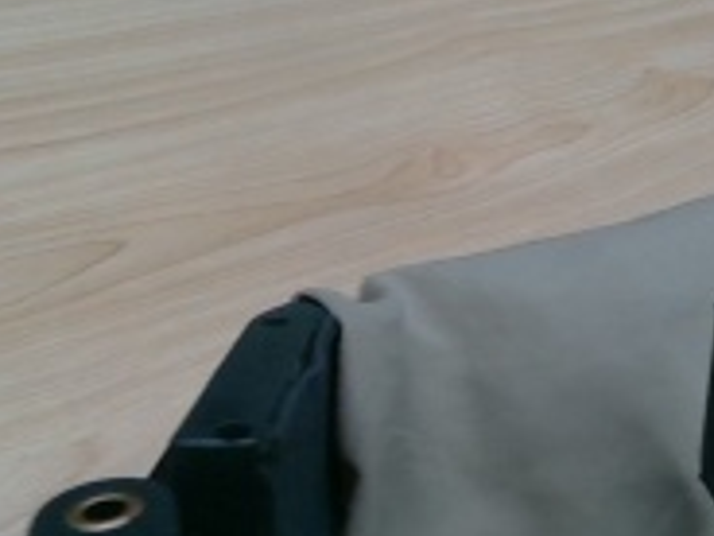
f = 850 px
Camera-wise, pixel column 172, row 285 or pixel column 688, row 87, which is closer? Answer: Pixel column 172, row 285.
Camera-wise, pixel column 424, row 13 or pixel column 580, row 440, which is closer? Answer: Pixel column 580, row 440.
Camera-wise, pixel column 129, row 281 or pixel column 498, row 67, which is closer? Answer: Pixel column 129, row 281.
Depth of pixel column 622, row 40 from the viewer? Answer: 33.8 cm.
